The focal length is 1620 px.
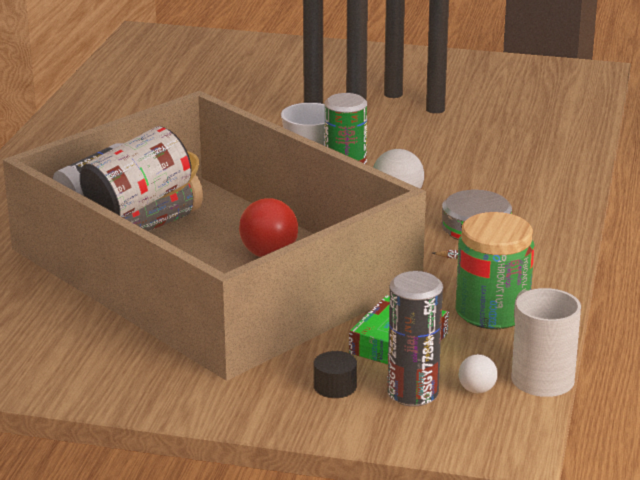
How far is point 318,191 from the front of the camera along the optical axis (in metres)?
1.948

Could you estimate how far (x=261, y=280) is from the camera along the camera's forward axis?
168.2 centimetres

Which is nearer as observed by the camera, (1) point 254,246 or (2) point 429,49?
(1) point 254,246

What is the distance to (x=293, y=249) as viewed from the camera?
170.2cm

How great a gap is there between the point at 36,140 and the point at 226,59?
1.270 ft

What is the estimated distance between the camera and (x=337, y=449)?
1.590m

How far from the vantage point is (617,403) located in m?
2.742

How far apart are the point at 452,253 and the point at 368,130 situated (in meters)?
0.384

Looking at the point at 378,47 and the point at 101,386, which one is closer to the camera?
the point at 101,386

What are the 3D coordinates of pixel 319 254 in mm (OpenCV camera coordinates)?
(-1, 16, 1732)

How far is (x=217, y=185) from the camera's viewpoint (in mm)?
2099

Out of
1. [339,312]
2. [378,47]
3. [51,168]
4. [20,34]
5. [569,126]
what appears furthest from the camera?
[20,34]

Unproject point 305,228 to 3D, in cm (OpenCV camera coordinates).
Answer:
(-1.8, -1.4, 199.1)

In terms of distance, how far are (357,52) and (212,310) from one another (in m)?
0.585

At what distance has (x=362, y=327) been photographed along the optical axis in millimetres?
1737

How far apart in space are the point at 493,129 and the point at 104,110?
0.557m

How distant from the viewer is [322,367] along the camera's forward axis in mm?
1666
